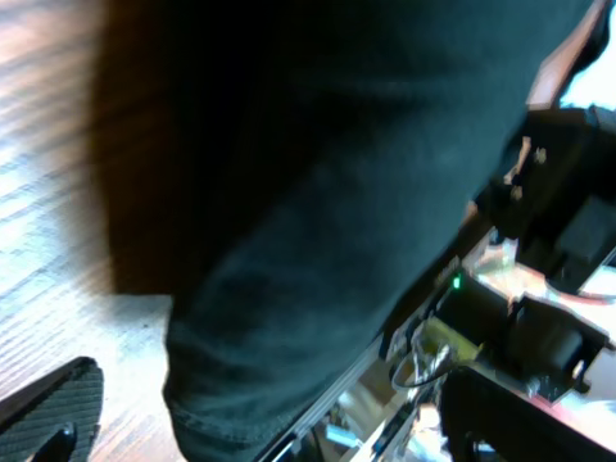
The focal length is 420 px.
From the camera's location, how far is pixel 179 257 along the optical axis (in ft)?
0.531

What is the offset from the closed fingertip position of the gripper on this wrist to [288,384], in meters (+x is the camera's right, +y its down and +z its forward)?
(0.003, 0.012, 0.030)

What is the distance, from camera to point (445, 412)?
0.320ft

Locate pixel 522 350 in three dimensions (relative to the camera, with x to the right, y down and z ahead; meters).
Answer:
(0.195, 0.110, 0.395)

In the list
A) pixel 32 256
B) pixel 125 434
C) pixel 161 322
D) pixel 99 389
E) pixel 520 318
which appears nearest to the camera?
pixel 99 389

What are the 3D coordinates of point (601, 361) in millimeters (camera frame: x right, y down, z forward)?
(257, 115, 385)

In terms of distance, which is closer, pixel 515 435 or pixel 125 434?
pixel 515 435

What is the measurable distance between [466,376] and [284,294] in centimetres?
4.4

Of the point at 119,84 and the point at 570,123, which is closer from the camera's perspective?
the point at 119,84

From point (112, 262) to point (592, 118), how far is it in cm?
21.5

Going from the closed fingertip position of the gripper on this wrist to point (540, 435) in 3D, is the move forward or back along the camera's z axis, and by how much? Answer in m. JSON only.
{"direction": "back", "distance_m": 0.030}

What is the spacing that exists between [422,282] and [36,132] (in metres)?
0.395

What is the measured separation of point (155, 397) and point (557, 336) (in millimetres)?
356

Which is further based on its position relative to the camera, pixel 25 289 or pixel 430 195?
pixel 25 289

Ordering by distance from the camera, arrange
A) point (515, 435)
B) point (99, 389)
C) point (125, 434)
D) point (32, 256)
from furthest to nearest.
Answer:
point (125, 434) > point (32, 256) > point (99, 389) > point (515, 435)

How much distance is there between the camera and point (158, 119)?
0.400 ft

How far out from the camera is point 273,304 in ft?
0.348

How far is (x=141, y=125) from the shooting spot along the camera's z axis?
0.119 metres

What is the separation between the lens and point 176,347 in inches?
4.72

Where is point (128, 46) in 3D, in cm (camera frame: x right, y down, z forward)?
(-4.6, -4.8, 10.4)

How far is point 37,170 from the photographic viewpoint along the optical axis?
10.2cm

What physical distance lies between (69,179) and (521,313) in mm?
419

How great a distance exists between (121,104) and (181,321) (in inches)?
2.46

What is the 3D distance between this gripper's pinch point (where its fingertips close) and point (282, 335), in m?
0.017

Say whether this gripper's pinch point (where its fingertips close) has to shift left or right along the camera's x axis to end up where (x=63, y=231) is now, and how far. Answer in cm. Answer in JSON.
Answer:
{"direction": "left", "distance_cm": 6.4}

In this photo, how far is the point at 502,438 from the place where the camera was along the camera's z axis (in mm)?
74

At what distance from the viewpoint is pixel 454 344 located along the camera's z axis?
0.447 meters
